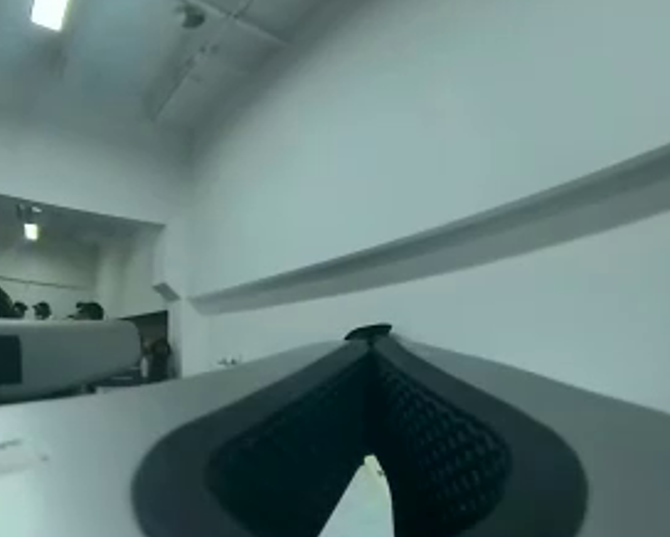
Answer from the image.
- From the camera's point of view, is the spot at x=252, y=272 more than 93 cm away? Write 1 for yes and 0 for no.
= 1
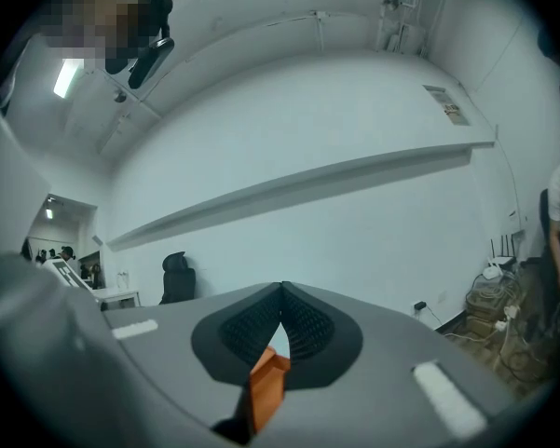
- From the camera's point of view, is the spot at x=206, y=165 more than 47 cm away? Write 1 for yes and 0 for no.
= 1
